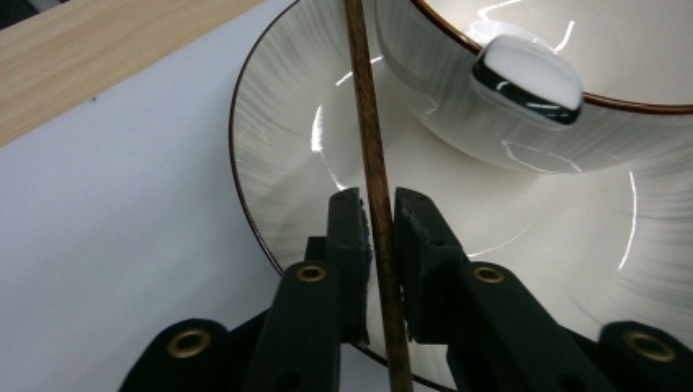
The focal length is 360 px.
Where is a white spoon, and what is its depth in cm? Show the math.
Location: (527, 74)
Opposite edges: (481, 55), (580, 104)
Size in the image = √((580 - 481)² + (104 - 55)²) = 110 px
Physical size ≈ 1.6 cm
Depth = focal length × physical size / size in the image = 360 × 1.6 / 110 = 5.2 cm
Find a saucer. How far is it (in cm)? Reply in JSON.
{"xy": [278, 123], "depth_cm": 13.7}
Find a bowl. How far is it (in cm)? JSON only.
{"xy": [523, 115], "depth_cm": 5.3}
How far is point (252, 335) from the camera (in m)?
0.065
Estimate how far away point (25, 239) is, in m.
0.127
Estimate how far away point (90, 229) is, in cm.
13.0
